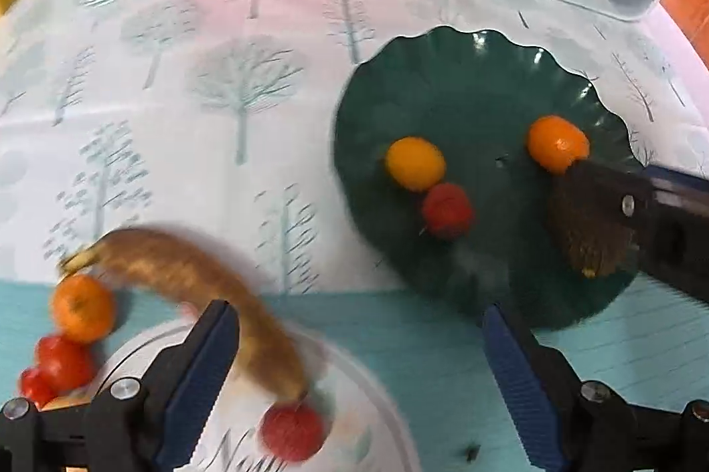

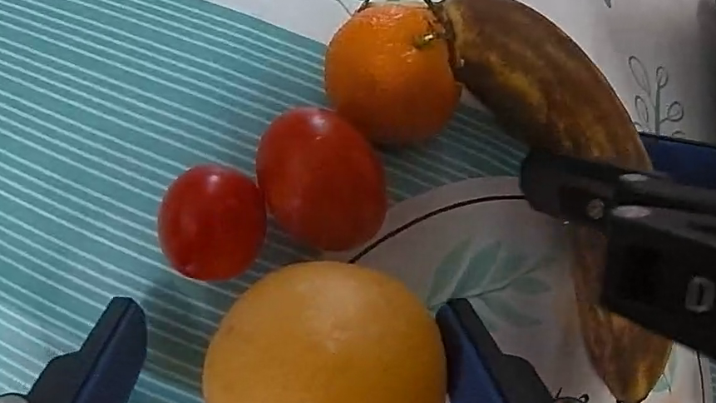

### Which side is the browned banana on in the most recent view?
right

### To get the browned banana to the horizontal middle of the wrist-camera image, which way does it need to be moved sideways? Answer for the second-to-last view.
right

